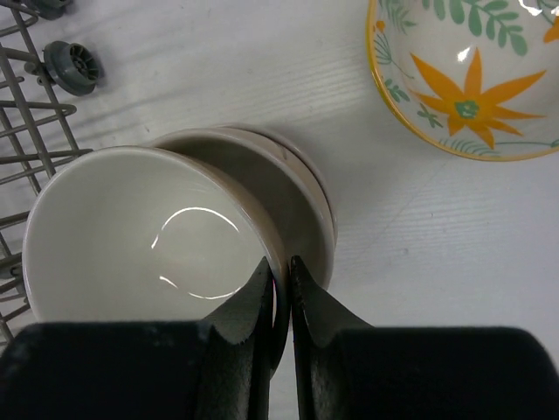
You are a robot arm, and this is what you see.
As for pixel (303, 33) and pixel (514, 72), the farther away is pixel (303, 33).
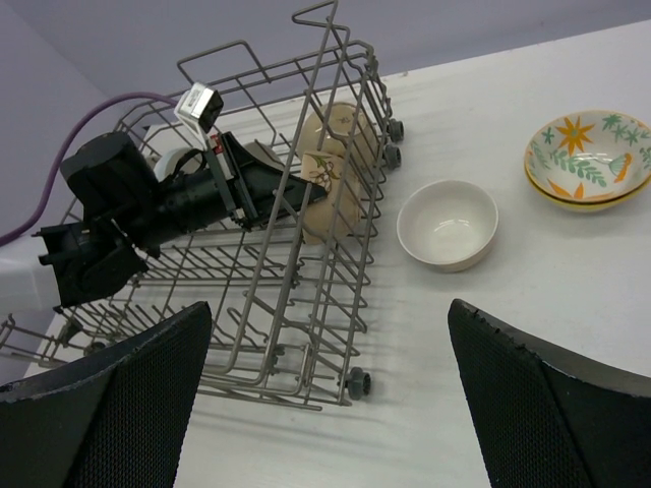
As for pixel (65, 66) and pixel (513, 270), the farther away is pixel (65, 66).
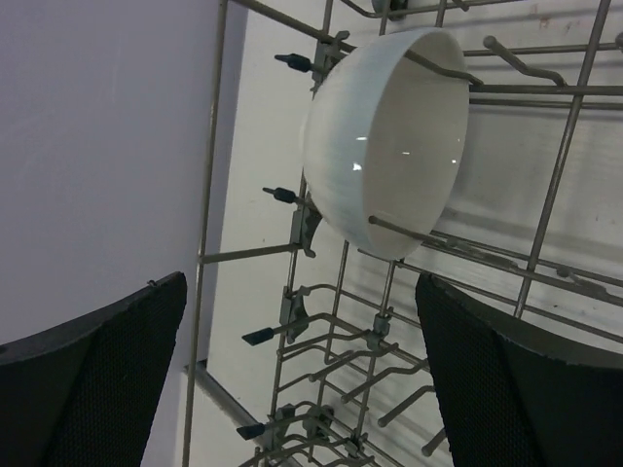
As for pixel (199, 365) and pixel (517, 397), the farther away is pixel (199, 365).
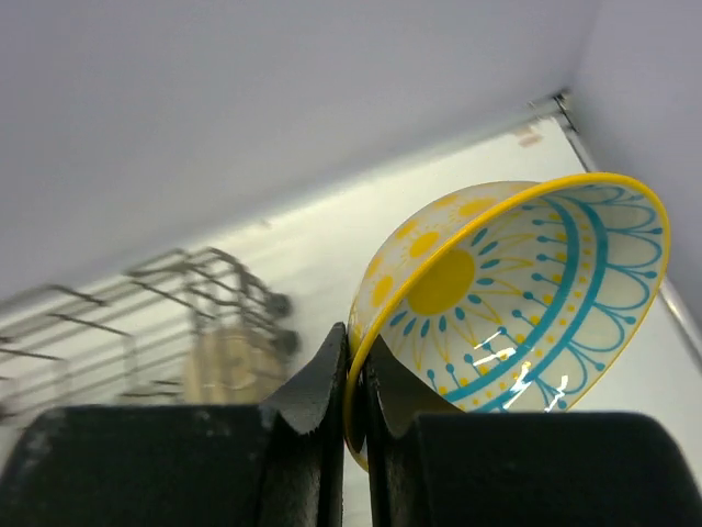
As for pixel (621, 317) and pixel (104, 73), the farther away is pixel (104, 73).
